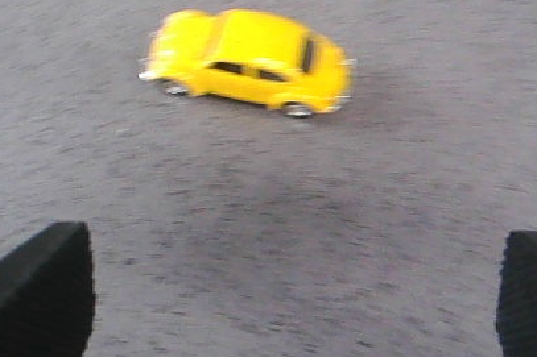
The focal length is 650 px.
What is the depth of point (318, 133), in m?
0.353
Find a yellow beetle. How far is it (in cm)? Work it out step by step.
Location: (238, 53)
Edges: (241, 99), (257, 12)
Size in pixels = √((257 - 241)² + (99 - 12)²) = 88 px
True size ≈ 4.7 cm
Depth = focal length × true size / size in pixels = 650 × 4.7 / 88 = 34.7 cm
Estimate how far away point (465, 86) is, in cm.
37.1
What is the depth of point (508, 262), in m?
0.115
